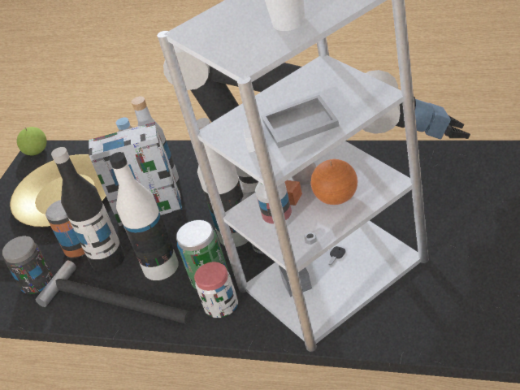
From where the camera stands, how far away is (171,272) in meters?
1.706

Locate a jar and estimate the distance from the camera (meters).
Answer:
[27,264], 1.692 meters

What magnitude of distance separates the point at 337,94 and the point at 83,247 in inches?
26.21

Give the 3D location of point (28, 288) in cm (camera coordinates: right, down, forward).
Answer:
(-48.6, 19.7, 173.3)

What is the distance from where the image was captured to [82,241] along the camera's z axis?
1.706m

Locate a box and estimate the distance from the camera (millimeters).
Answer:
(141, 164), 1763 millimeters

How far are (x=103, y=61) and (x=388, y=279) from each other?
309.0cm

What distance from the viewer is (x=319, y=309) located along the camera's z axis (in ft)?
5.075

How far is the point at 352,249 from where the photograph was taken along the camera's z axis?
5.402 feet

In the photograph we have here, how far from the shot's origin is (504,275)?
5.028 ft

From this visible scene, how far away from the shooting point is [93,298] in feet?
5.528

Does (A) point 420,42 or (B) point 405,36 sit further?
(A) point 420,42

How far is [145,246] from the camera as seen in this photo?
164.1 centimetres

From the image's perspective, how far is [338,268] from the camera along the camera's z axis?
63.63 inches

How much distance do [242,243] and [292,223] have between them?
296 mm

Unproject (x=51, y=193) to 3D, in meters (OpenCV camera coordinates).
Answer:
(-0.505, -0.003, 1.995)

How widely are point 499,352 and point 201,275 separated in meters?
0.553

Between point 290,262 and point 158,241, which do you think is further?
point 158,241
